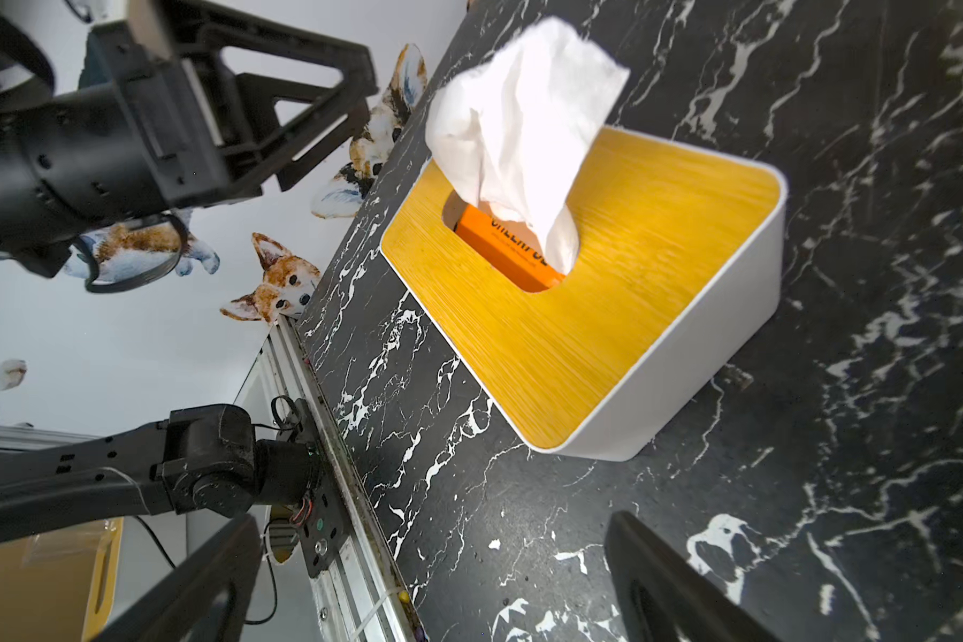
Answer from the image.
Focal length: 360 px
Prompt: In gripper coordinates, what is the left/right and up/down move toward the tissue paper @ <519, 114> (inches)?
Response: right: 1.2, up: 3.7

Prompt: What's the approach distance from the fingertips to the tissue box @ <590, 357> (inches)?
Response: 2.5

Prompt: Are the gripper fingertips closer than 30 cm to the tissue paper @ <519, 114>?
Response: yep

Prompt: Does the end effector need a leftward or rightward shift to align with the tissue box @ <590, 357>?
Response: right

